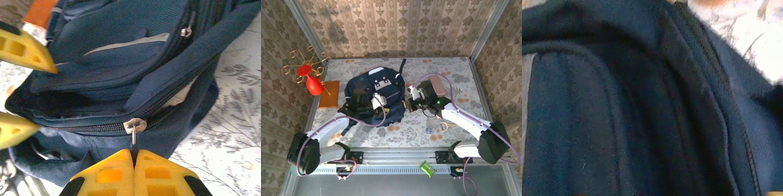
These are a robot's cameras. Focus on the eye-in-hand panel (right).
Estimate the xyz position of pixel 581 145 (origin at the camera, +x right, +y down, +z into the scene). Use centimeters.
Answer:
(-2.7, 1.8, 13.3)

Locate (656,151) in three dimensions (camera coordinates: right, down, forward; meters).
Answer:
(0.002, 0.020, 0.127)

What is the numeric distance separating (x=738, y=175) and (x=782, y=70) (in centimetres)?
22.0

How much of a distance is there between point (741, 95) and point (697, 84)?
0.060 feet

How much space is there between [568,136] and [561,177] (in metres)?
0.016

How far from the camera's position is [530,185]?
0.130m

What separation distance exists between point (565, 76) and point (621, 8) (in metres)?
0.039

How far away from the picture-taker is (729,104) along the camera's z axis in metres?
0.106

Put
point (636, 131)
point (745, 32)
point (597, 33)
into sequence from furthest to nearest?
point (745, 32), point (597, 33), point (636, 131)

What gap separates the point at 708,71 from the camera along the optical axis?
4.48 inches

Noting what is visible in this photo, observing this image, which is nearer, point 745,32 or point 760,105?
point 760,105

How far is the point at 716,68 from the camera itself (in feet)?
0.378

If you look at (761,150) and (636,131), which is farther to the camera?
(636,131)

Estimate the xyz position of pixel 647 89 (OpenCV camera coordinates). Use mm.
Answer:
(-2, -3, 138)

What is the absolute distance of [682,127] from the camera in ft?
0.394

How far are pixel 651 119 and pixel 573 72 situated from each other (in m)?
0.044

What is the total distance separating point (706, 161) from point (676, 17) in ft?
0.189

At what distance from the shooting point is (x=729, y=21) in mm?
337

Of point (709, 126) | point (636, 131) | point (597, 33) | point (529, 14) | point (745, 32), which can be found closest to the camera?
point (709, 126)

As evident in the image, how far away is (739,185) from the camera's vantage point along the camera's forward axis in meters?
0.097

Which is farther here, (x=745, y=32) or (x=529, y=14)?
(x=745, y=32)

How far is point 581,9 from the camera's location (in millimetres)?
161

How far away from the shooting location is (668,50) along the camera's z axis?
133mm
